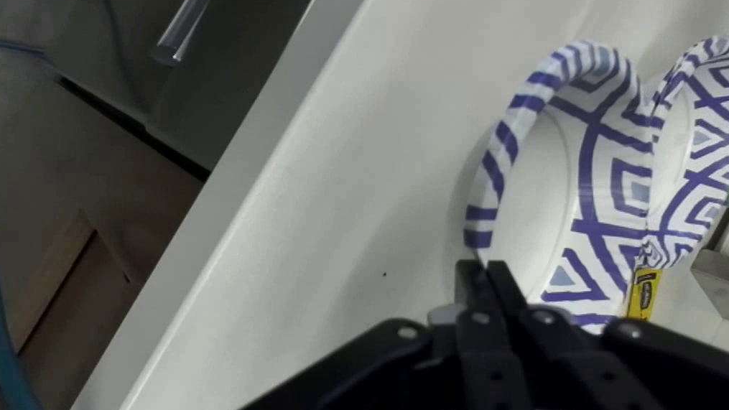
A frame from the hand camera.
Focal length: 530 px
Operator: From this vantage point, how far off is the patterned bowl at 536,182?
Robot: The depth is 27.0 centimeters.
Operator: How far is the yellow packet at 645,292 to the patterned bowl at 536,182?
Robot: It's about 22.5 centimeters.
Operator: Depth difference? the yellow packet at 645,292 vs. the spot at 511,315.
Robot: Around 29.3 centimeters deeper.
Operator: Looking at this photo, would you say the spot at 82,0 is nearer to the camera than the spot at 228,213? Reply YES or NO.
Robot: NO.
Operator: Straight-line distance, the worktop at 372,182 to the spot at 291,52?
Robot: Best guess: 6.4 centimeters.
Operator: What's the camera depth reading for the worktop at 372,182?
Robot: It's 23.2 centimeters away.
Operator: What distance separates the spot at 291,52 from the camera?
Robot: It's 22.5 centimeters away.
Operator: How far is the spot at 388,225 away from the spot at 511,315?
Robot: My estimate is 11.8 centimeters.
